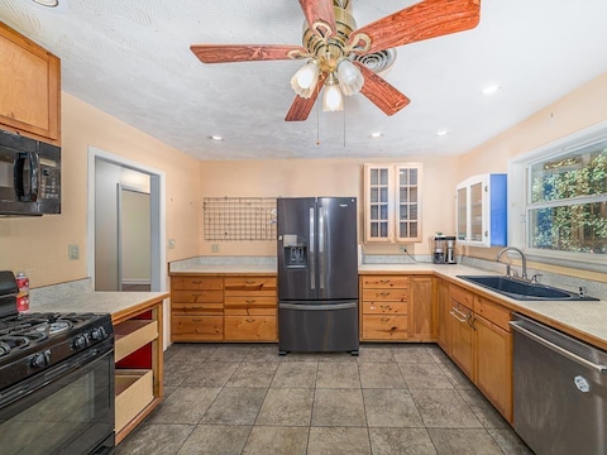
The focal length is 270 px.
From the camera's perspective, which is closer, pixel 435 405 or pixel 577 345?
pixel 577 345

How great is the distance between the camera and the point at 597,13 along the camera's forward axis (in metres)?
1.10

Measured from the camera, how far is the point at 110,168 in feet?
14.0

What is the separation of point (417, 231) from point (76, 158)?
342cm

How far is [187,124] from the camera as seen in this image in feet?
8.53

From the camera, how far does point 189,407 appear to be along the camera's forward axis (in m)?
2.18

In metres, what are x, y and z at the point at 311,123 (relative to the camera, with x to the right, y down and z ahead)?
(0.10, -0.97, 2.50)

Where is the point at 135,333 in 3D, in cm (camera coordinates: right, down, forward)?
(-108, 69, 188)

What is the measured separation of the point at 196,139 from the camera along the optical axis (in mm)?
3029

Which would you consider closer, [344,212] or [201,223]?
[344,212]

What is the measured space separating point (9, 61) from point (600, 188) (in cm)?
352

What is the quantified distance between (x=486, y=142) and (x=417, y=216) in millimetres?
1122

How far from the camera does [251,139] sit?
2.97 m

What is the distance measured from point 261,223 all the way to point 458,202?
2608 millimetres

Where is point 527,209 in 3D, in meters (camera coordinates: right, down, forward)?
(2.08, -0.17, 2.29)

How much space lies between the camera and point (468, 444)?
5.35 feet

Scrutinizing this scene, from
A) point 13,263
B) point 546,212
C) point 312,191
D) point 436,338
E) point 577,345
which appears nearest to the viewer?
point 577,345

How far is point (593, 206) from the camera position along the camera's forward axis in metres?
1.73

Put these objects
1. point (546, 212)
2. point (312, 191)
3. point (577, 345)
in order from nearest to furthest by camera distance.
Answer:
point (577, 345) < point (546, 212) < point (312, 191)

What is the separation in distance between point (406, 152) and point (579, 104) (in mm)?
1740

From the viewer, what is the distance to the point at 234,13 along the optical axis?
1.26 meters

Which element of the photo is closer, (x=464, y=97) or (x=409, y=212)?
(x=464, y=97)

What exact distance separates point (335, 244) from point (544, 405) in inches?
79.2
